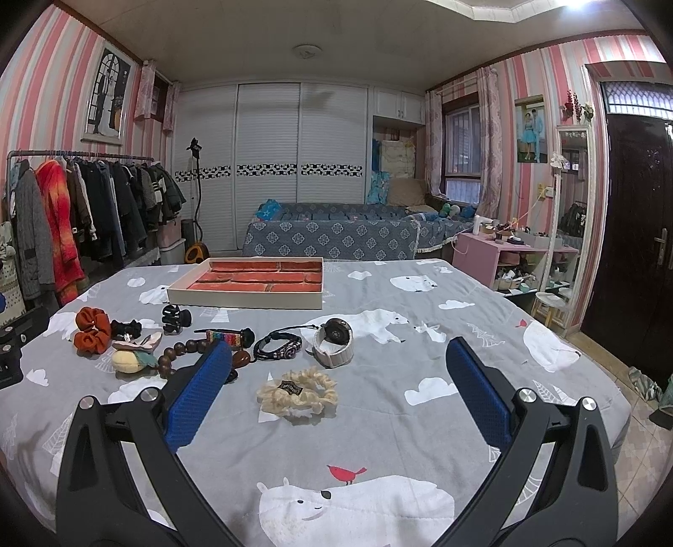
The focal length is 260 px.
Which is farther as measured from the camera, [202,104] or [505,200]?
[202,104]

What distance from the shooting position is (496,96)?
193.7 cm

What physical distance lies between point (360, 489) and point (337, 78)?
4.246 meters

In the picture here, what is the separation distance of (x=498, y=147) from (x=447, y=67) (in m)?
1.410

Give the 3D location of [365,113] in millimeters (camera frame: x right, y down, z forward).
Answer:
(443, -2309, 3407)

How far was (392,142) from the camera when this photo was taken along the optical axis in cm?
372.1

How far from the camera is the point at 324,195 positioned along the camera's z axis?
3716 millimetres

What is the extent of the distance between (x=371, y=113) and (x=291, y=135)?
1.245 meters

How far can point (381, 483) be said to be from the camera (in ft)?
0.524

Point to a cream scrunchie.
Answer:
[298, 390]

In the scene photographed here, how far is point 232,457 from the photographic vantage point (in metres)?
0.176

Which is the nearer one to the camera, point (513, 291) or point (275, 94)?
point (513, 291)

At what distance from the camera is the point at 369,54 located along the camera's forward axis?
2401 mm

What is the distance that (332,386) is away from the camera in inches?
10.10

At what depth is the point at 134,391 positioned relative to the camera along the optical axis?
0.737 ft

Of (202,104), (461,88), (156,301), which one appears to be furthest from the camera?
(202,104)

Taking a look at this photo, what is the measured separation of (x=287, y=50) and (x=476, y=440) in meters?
3.584

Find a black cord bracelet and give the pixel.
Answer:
(278, 345)

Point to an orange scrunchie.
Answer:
(91, 329)

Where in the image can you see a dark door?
(635, 236)

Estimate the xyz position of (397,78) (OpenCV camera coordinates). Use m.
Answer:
(0.910, -2.801, 3.030)

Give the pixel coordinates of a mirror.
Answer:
(568, 219)

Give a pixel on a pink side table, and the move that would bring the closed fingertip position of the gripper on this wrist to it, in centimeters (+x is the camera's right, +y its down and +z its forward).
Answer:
[488,259], offset (111.4, -9.6, 153.8)
